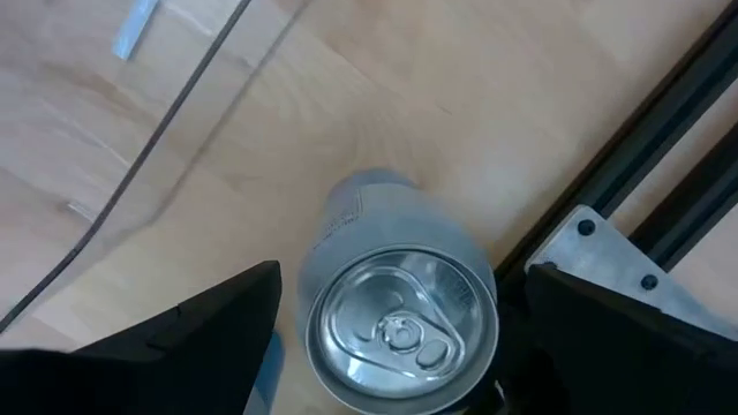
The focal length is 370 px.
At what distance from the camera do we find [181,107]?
0.203 m

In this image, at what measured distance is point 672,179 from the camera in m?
0.228

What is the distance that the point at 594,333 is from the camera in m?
0.079

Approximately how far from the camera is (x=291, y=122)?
20.9 cm

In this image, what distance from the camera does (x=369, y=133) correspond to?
0.698ft

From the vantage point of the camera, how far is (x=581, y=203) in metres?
0.212

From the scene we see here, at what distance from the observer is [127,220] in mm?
214

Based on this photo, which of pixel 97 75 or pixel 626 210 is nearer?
pixel 97 75

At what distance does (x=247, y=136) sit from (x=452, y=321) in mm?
154

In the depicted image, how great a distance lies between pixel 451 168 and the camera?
0.722ft

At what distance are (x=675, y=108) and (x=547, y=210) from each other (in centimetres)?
8.6

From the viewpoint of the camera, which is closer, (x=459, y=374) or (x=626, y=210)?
(x=459, y=374)

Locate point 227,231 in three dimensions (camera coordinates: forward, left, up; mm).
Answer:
(219, 85, -13)

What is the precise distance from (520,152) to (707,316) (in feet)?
0.503

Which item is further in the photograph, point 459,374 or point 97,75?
point 97,75

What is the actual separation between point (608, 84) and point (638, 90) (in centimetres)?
1.9

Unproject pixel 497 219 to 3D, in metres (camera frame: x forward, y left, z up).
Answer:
(0.229, -0.077, -0.006)
